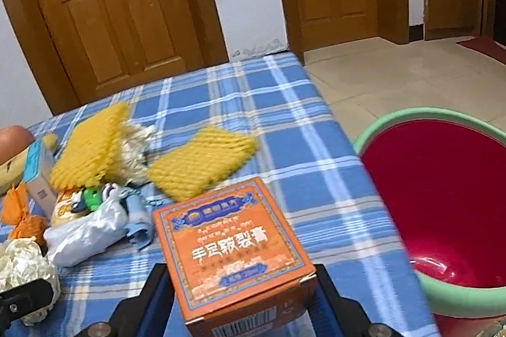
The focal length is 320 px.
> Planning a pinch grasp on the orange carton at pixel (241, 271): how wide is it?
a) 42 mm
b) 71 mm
a
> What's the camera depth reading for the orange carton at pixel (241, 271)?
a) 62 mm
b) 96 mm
b
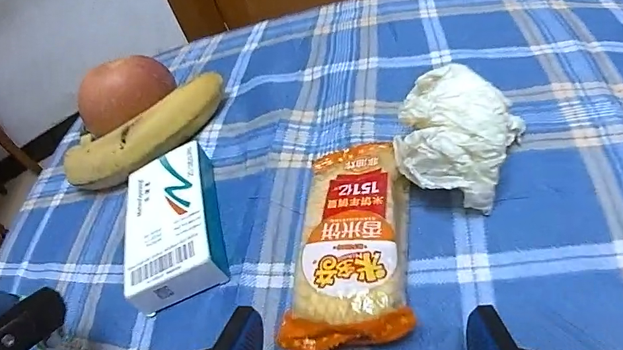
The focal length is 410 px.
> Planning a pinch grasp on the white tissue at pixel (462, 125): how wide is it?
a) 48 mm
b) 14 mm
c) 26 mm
a
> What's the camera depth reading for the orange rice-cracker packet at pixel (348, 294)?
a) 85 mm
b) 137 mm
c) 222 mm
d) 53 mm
b
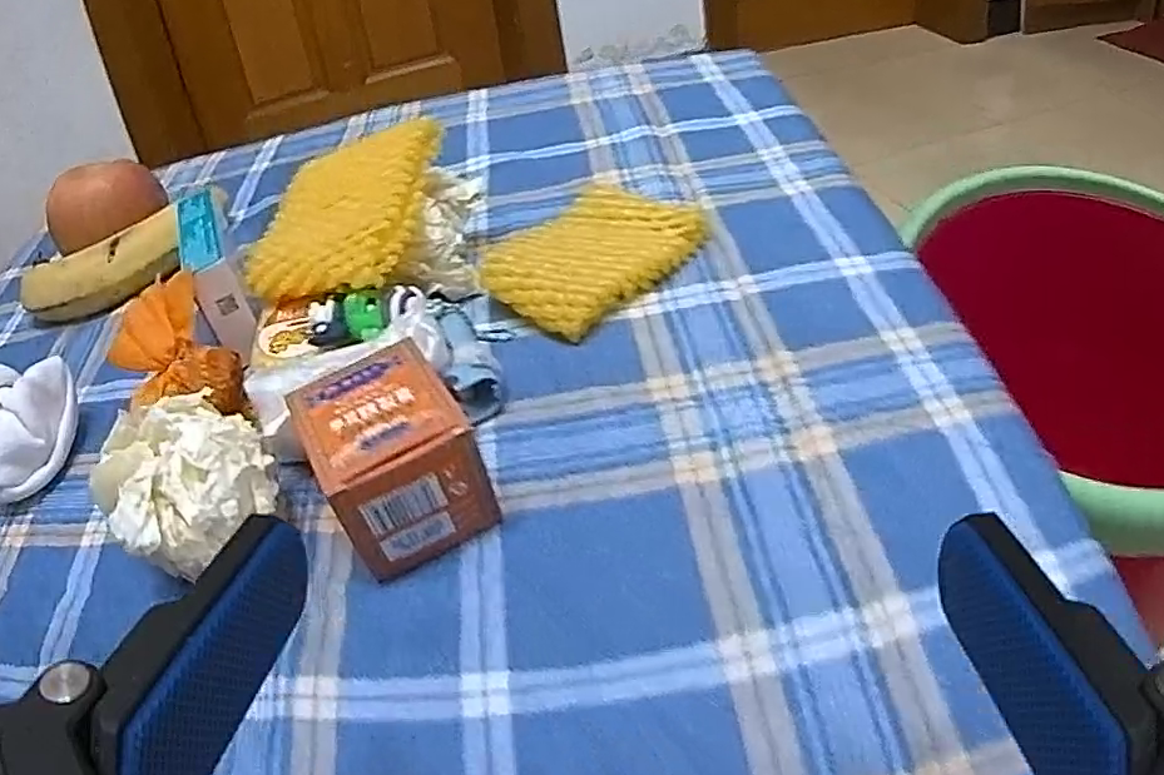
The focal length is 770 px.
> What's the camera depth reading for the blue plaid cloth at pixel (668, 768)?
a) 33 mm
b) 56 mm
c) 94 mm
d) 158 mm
d
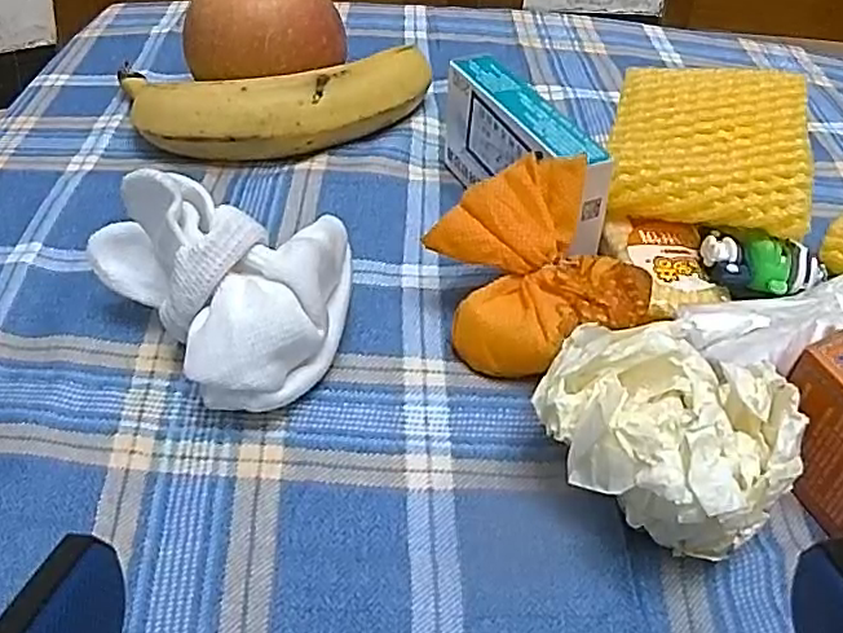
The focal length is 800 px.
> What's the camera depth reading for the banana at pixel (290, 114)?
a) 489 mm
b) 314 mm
b
